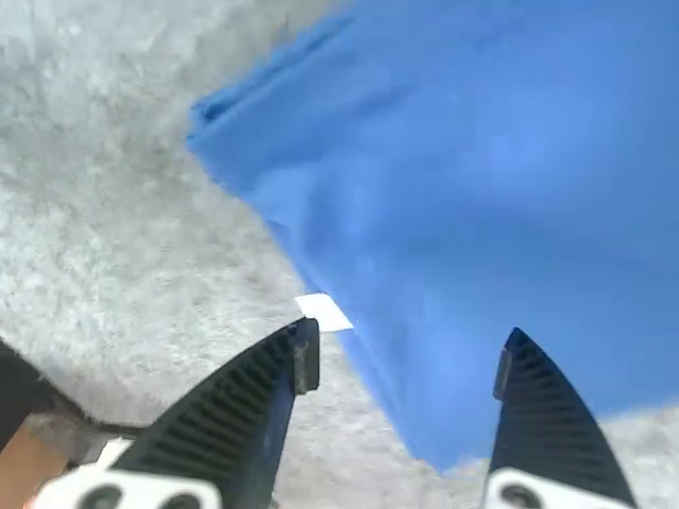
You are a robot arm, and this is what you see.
Is the spot at [656, 237] more than 10 inches from where the picture was taken? Answer: no
Is it the case that the spot at [539, 68] is closer to the camera than the spot at [270, 270]? Answer: yes
Give me the depth of the spot at [515, 159]. Measure in inches. A rough figure will do. Tell me briefly. Answer: From where the picture was taken, the spot at [515, 159] is about 6 inches away.
